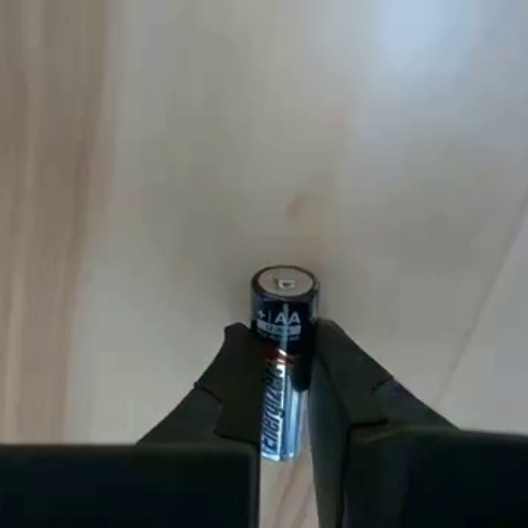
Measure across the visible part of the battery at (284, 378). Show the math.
Physical size ≈ 4.0 cm
Edges: (284, 266), (284, 459)
Apparent size = 459 − 266 = 193 px
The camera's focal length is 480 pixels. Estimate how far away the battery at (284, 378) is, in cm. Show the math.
Distance = focal length × physical size / apparent size = 480 × 4.0 / 193 = 9.9 cm
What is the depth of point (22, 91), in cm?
9.7
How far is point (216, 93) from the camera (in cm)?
9.5
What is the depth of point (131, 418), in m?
0.129
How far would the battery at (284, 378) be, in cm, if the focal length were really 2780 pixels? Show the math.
Distance = focal length × physical size / apparent size = 2780 × 4.0 / 193 = 57.6 cm
